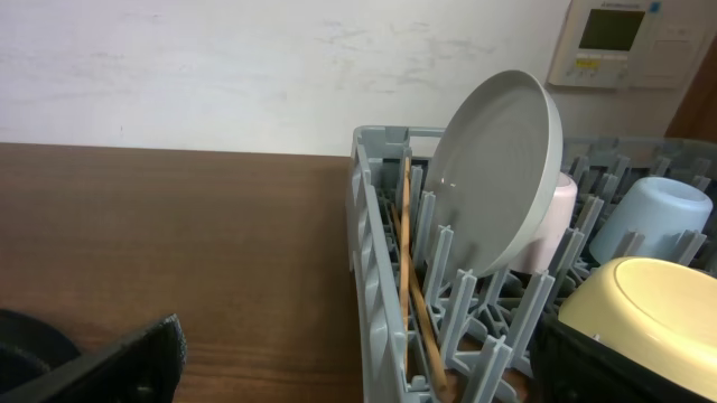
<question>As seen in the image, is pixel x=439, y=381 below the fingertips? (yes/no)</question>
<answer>yes</answer>
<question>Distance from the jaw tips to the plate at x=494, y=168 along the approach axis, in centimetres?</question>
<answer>23 cm</answer>
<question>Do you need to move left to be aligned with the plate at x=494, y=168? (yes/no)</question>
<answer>no</answer>
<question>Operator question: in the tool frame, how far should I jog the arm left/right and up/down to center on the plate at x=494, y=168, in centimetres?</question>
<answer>right by 12 cm, down by 4 cm</answer>
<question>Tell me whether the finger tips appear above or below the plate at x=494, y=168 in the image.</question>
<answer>below</answer>
